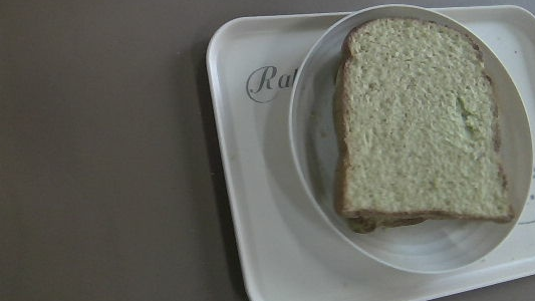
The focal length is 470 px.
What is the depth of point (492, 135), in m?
0.32
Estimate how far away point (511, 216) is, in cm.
31.0
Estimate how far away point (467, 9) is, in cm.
39.9
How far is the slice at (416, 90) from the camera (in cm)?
33.1
